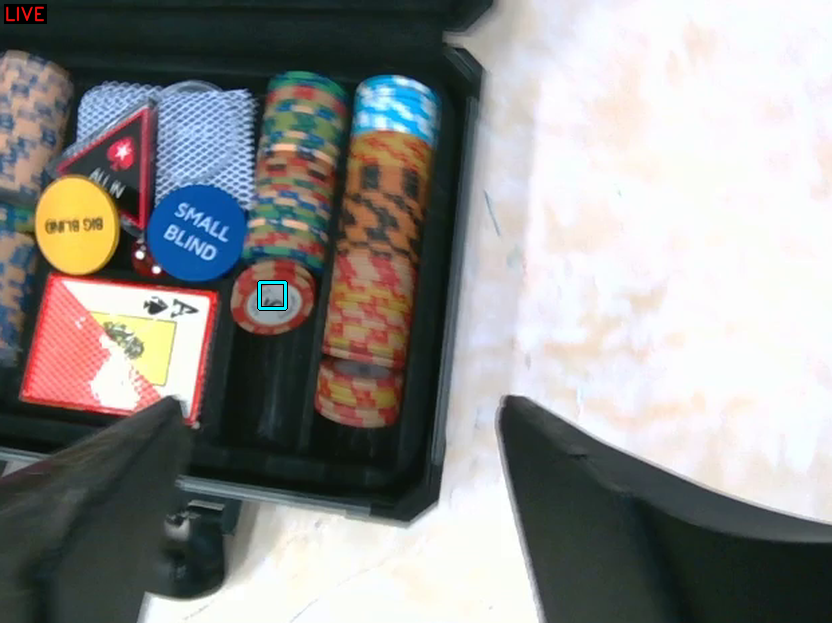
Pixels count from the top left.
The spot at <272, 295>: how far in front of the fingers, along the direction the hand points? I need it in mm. 108
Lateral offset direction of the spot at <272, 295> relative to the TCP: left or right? left
